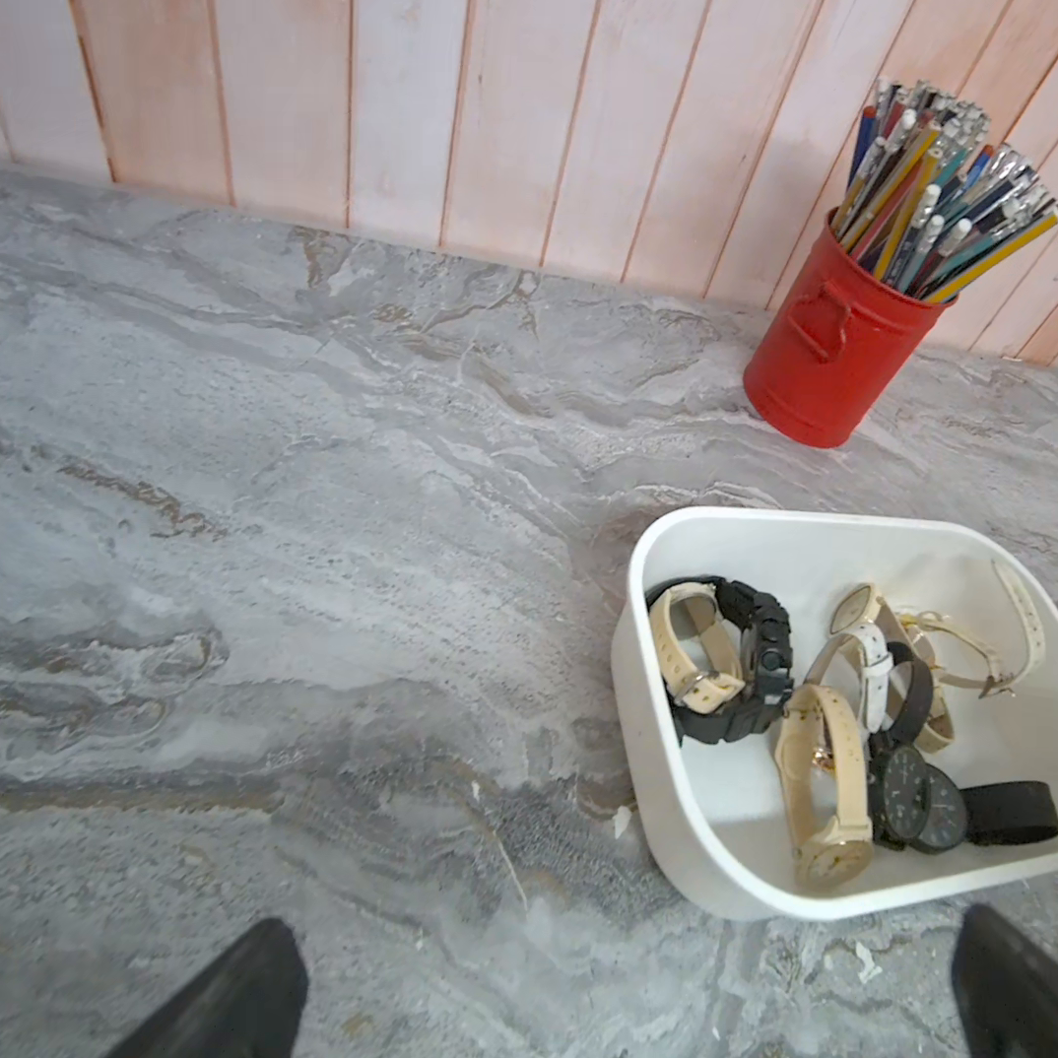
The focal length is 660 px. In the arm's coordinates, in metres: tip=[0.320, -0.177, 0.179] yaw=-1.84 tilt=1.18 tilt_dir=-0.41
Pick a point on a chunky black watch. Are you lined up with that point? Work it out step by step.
Chunky black watch: at (725, 701)
Spot straight below the gripper: (467, 1055)
Offset right in the picture ≈ 0.087 m
Offset up in the picture ≈ 0.116 m
Picture right, in the arm's axes = (cos(yaw), sin(yaw)) = (cos(-1.84), sin(-1.84)) = (-0.266, -0.964)
Picture up, in the arm's axes = (-sin(yaw), cos(yaw)) = (0.964, -0.266)
Move = offset right × picture right + offset up × picture up = 0.087 × (-0.266, -0.964) + 0.116 × (0.964, -0.266) = (0.089, -0.115) m
New position = tip + move = (0.320, -0.177) + (0.089, -0.115) = (0.409, -0.292) m
Length of the move = √(0.089² + (-0.115)²) = 0.145 m
Lined up (within 0.02 m)? 0.145 ≥ 0.02, so no
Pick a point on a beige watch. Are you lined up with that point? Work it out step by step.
Beige watch: at (830, 849)
Spot straight below the gripper: (467, 1055)
Offset right in the picture ≈ 0.131 m
Offset up in the picture ≈ 0.064 m
Picture right, in the arm's axes = (cos(yaw), sin(yaw)) = (cos(-1.84), sin(-1.84)) = (-0.266, -0.964)
Picture up, in the arm's axes = (-sin(yaw), cos(yaw)) = (0.964, -0.266)
Move = offset right × picture right + offset up × picture up = 0.131 × (-0.266, -0.964) + 0.064 × (0.964, -0.266) = (0.027, -0.143) m
New position = tip + move = (0.320, -0.177) + (0.027, -0.143) = (0.347, -0.320) m
Length of the move = √(0.027² + (-0.143)²) = 0.146 m
Lined up (within 0.02 m)? 0.146 ≥ 0.02, so no
